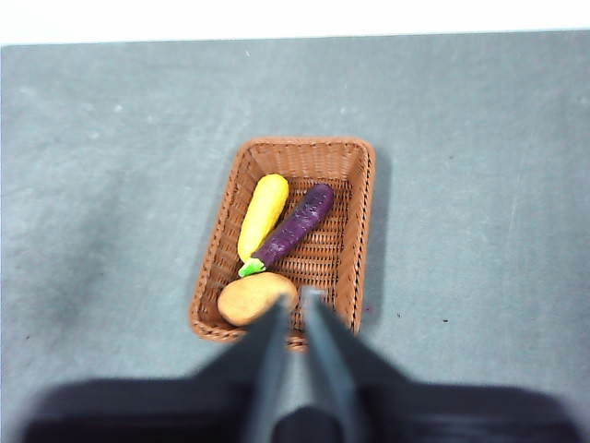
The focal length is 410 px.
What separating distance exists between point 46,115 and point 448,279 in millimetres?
766

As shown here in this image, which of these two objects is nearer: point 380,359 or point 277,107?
point 380,359

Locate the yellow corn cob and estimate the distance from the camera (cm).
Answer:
[263, 215], 53.3 cm

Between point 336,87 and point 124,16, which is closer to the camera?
point 336,87

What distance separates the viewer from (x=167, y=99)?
76.2cm

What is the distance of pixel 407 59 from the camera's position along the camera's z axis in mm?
721

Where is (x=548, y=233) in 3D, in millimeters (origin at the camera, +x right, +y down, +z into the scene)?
(307, 16, 521)

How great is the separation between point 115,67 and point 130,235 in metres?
0.410

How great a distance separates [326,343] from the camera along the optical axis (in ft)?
0.304

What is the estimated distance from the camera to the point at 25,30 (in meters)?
0.906

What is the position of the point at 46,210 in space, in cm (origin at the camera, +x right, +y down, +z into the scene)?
(-40.7, -1.5, 66.5)

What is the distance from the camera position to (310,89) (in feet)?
2.358

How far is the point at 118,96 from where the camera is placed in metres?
0.786

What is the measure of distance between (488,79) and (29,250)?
75.9 cm

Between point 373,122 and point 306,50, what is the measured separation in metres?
0.225

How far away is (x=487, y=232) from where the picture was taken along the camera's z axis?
0.534m

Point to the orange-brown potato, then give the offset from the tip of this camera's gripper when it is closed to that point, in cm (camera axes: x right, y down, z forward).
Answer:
(255,297), offset (-5.1, 6.0, 32.5)

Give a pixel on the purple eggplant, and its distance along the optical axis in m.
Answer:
(300, 224), 0.521 m

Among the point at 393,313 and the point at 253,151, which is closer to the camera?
the point at 393,313

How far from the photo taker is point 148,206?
0.640 metres
